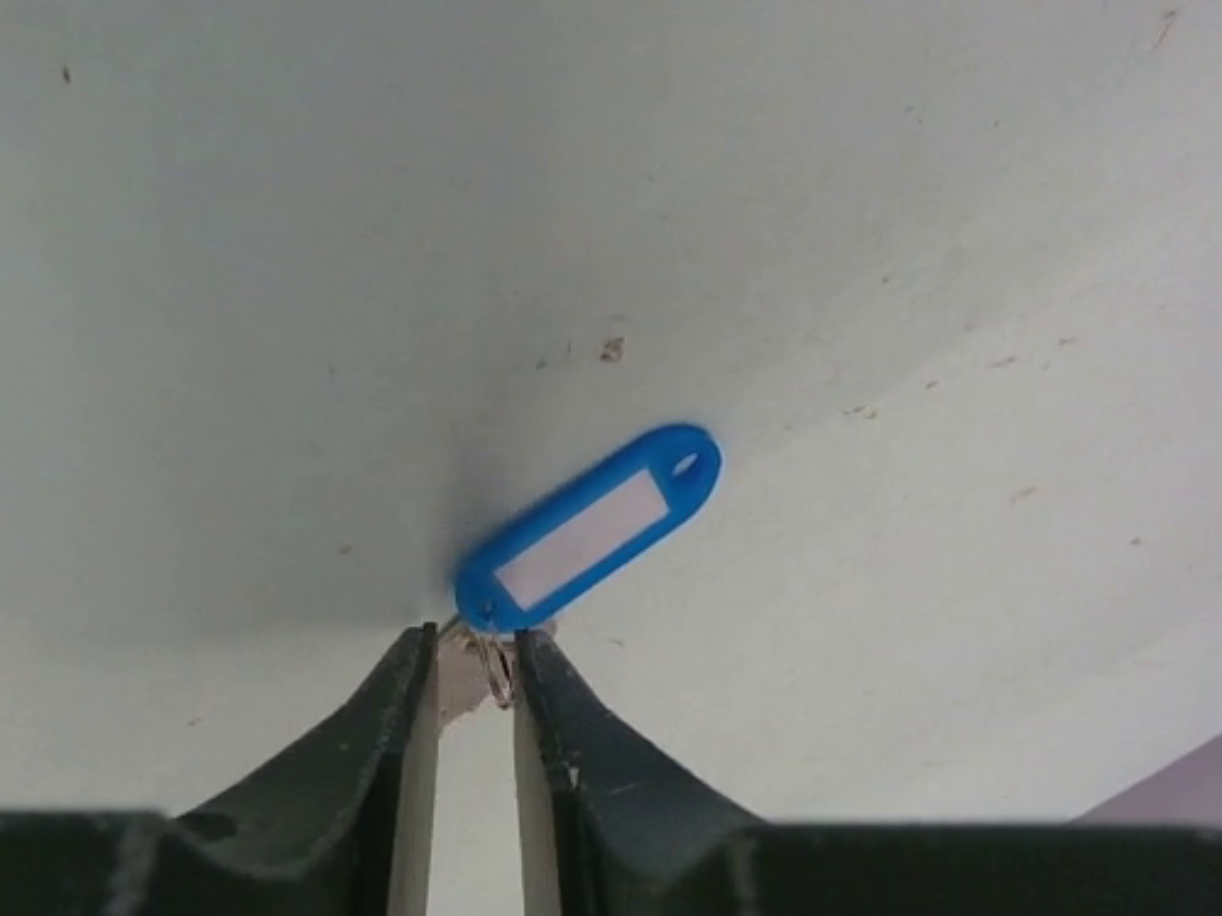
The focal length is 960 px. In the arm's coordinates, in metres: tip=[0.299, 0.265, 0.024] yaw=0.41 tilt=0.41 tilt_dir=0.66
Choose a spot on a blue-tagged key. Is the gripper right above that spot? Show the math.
Blue-tagged key: pixel (603, 518)
Spot straight below the gripper: (454, 603)
Error right in the image ~ 0.027 m
Error up in the image ~ 0.009 m
Image right, in the arm's axes = (cos(yaw), sin(yaw)) = (cos(0.41), sin(0.41)) = (0.917, 0.399)
Image up, in the arm's axes = (-sin(yaw), cos(yaw)) = (-0.399, 0.917)
Move = error right * image right + error up * image up = 0.027 * (0.917, 0.399) + 0.009 * (-0.399, 0.917) = (0.021, 0.019) m
New position = tip + move = (0.299, 0.265) + (0.021, 0.019) = (0.320, 0.284) m
Distance to move = sqrt(0.021**2 + 0.019**2) = 0.028 m
Lined up (within 0.02 m)? 0.028 >= 0.02, so no
